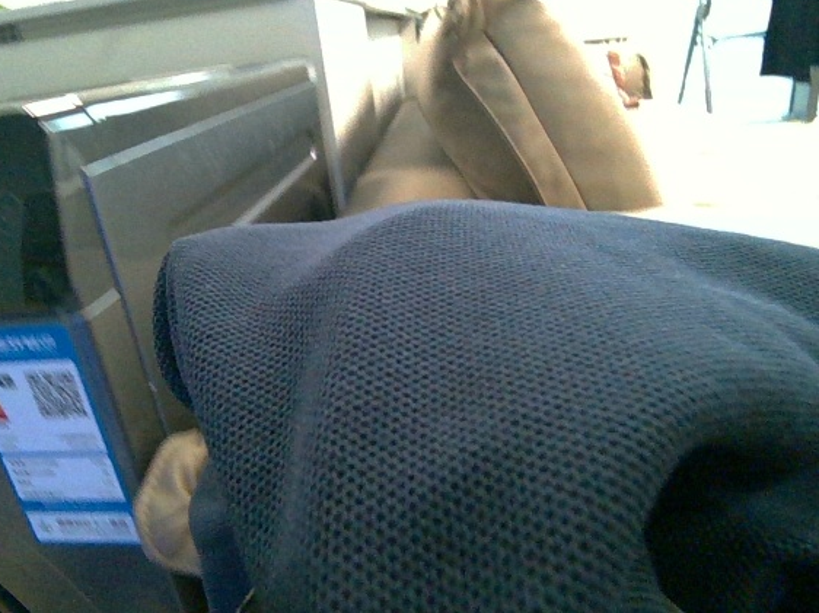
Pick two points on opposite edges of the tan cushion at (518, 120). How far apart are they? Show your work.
Actual size ≈ 15.6 cm
Opposite edges: (457, 164), (592, 70)
Size in pixels = √((592 - 457)² + (164 - 70)²) = 165 px
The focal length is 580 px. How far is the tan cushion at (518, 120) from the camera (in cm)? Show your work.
Distance = focal length × actual size / size in pixels = 580 × 15.6 / 165 = 54.8 cm
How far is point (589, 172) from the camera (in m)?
0.53
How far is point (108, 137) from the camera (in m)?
0.27
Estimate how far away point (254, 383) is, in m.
0.07
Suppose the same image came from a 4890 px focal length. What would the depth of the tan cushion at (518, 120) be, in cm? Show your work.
Distance = focal length × actual size / size in pixels = 4890 × 15.6 / 165 = 462.3 cm
